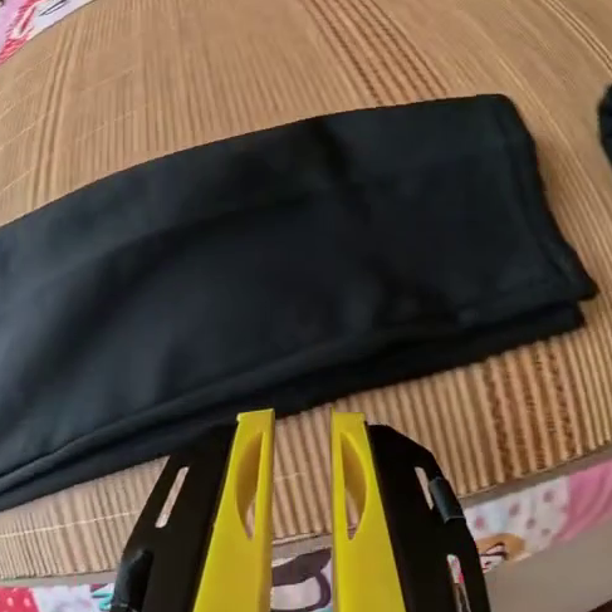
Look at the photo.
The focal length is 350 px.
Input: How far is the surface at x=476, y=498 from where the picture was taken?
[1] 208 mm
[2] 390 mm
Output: 1
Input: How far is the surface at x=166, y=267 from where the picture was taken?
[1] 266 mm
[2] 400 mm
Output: 1
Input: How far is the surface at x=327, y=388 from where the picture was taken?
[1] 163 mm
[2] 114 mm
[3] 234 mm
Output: 3
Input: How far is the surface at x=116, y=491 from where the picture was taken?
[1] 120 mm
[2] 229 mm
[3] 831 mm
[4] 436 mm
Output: 2
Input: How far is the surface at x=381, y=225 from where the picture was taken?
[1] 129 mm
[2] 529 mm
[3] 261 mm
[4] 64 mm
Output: 3
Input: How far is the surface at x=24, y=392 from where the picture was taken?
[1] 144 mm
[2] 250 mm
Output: 2
